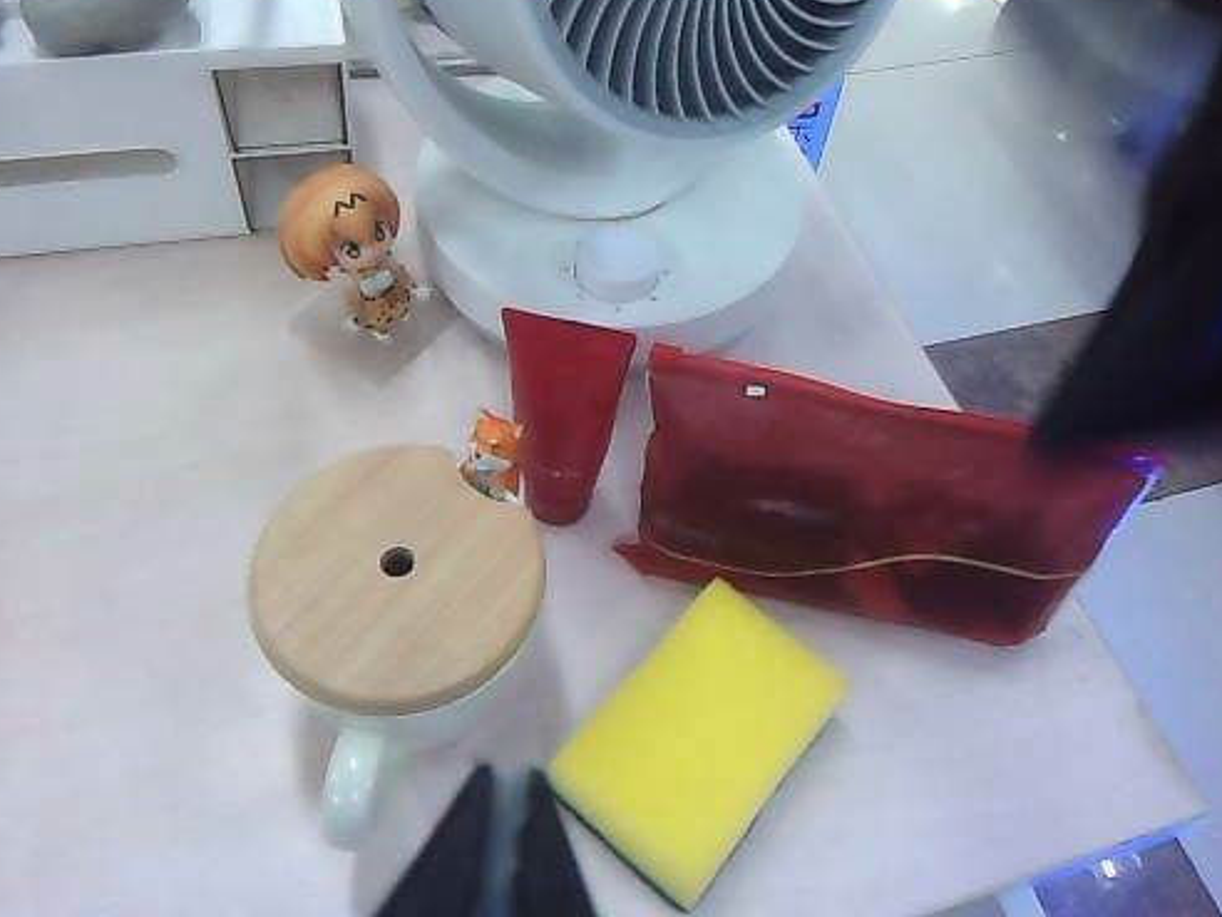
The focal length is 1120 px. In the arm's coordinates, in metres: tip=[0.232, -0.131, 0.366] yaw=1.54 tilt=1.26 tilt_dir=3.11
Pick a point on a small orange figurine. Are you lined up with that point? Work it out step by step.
Small orange figurine: pixel (353, 244)
Where the gripper would land, going straight down: below the picture
Gap right in the picture ≈ -0.110 m
Gap up in the picture ≈ 0.340 m
Picture right, in the arm's axes = (cos(yaw), sin(yaw)) = (cos(1.54), sin(1.54)) = (0.031, 1.000)
Picture up, in the arm's axes = (-sin(yaw), cos(yaw)) = (-1.000, 0.031)
Move = gap right × picture right + gap up × picture up = -0.110 × (0.031, 1.000) + 0.340 × (-1.000, 0.031) = (-0.343, -0.099) m
Target = tip + move = (0.232, -0.131) + (-0.343, -0.099) = (-0.111, -0.230) m
Distance to move = √((-0.343)² + (-0.099)²) = 0.357 m
Lined up (within 0.02 m)? 0.357 ≥ 0.02, so no
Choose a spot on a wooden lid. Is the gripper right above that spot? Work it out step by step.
Wooden lid: pixel (393, 577)
Where the gripper would land, going straight down: below the picture
Gap right in the picture ≈ -0.066 m
Gap up in the picture ≈ 0.171 m
Picture right, in the arm's axes = (cos(yaw), sin(yaw)) = (cos(1.54), sin(1.54)) = (0.031, 1.000)
Picture up, in the arm's axes = (-sin(yaw), cos(yaw)) = (-1.000, 0.031)
Move = gap right × picture right + gap up × picture up = -0.066 × (0.031, 1.000) + 0.171 × (-1.000, 0.031) = (-0.173, -0.061) m
Target = tip + move = (0.232, -0.131) + (-0.173, -0.061) = (0.059, -0.192) m
Distance to move = √((-0.173)² + (-0.061)²) = 0.183 m
Lined up (within 0.02 m)? 0.183 ≥ 0.02, so no
